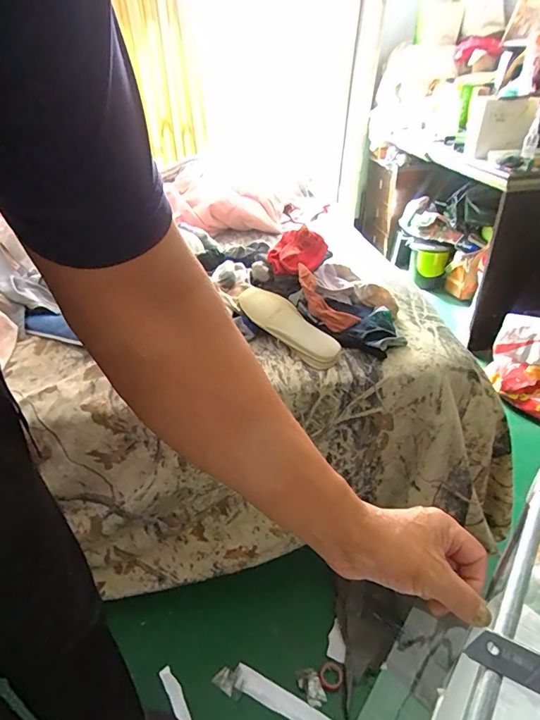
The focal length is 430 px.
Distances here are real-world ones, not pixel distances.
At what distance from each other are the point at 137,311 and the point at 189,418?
81 mm

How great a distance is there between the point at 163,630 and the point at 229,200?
46.60 inches

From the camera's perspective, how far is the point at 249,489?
32.5 cm

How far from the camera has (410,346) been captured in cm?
82.4

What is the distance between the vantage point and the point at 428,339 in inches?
33.26

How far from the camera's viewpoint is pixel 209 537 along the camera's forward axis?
38.06 inches

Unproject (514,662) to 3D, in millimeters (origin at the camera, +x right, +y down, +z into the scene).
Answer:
(111, 137, 196)

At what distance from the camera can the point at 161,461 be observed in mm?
801

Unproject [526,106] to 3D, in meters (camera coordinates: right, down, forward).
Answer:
(0.934, -0.926, 1.574)

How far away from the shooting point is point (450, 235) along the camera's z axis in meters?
2.478

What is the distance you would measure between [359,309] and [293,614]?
2.486ft

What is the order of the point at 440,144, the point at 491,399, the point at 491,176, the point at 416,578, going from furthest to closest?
the point at 440,144 > the point at 491,176 > the point at 491,399 > the point at 416,578

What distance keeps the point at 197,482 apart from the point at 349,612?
0.548 m

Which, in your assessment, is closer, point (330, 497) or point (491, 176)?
point (330, 497)

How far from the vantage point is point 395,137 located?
2.576 m

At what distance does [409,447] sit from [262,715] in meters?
0.660

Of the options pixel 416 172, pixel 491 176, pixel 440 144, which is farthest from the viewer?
pixel 416 172

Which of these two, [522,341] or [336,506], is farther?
[522,341]

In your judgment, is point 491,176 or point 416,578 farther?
point 491,176

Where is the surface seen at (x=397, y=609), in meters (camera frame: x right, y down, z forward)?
(0.307, 0.602, 1.041)

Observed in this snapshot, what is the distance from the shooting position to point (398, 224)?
2752 millimetres

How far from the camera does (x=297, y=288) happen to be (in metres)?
0.903

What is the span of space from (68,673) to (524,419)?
164.1cm
